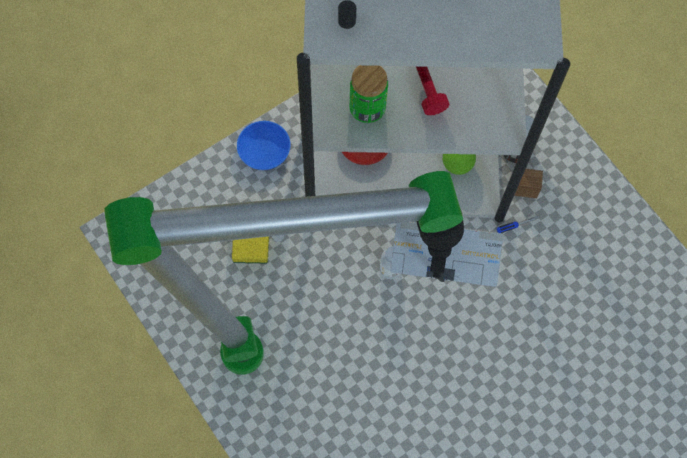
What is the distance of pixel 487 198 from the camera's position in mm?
2199

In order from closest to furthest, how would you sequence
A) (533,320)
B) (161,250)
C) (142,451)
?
(161,250) → (533,320) → (142,451)

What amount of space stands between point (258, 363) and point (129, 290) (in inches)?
12.33

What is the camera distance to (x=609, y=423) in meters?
2.056

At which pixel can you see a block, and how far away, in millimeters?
(530, 184), 2166 millimeters

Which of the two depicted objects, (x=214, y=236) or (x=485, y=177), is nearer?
(x=214, y=236)

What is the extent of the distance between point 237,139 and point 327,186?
0.215m

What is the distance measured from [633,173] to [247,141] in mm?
1358

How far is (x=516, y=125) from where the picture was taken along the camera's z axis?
6.250 feet

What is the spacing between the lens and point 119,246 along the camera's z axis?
1.338m

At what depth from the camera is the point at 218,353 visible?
2097mm

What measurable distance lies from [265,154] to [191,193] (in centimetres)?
17.7

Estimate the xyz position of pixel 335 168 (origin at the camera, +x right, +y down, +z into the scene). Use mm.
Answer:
(-17, -128, 2220)

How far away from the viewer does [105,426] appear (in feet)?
9.275

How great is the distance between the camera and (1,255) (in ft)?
9.813

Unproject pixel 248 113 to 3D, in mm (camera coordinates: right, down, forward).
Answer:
(-284, -347, 3154)

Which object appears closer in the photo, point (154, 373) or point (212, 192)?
point (212, 192)

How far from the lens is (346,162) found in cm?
222.4

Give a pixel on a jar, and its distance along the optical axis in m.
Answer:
[368,93], 1.798 m
